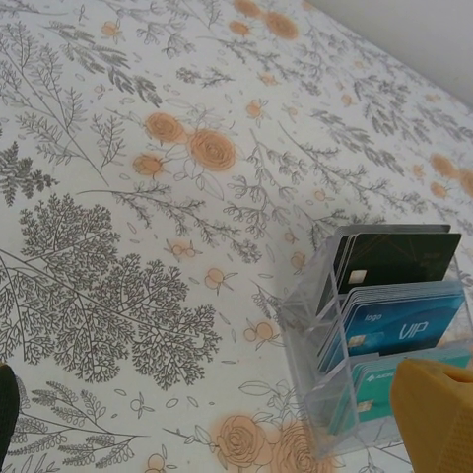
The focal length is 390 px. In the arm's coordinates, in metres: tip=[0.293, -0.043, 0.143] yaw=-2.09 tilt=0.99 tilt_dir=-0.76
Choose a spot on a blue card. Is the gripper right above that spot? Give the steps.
Blue card: at (396, 326)
Where the gripper would land: (116, 418)
Offset right in the image: about 0.152 m
Offset up in the image: about 0.048 m
Image right, in the arm's axes = (cos(yaw), sin(yaw)) = (cos(-2.09), sin(-2.09)) = (-0.496, -0.868)
Image up, in the arm's axes = (-sin(yaw), cos(yaw)) = (0.868, -0.496)
Move = offset right * image right + offset up * image up = 0.152 * (-0.496, -0.868) + 0.048 * (0.868, -0.496) = (-0.034, -0.156) m
Goal = tip + move = (0.293, -0.043) + (-0.034, -0.156) = (0.259, -0.199) m
Length of the move = sqrt((-0.034)^2 + (-0.156)^2) = 0.160 m
Lined up (within 0.02 m)? 0.160 >= 0.02, so no
